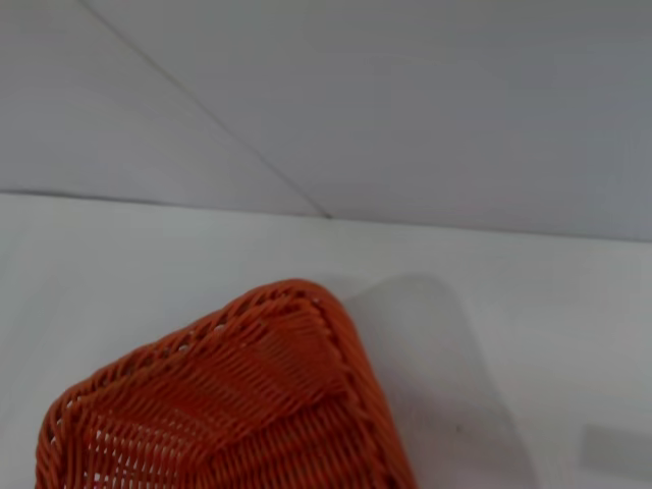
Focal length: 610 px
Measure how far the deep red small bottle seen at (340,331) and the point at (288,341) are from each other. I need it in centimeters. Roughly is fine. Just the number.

no deep red small bottle visible

What's the camera's distance to the point at (375,342), in centimeters? Roughly is fine. Just the number.

36

What's the distance to the orange basket seen at (245,408) from the camera position, in centimeters? Roughly is fine. Just the number.

37

